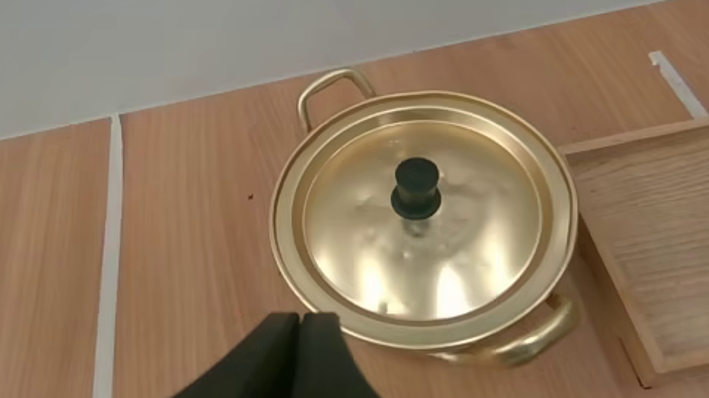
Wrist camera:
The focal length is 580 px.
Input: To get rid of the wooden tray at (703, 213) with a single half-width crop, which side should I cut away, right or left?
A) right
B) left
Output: A)
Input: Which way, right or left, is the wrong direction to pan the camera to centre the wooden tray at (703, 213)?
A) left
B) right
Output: A)
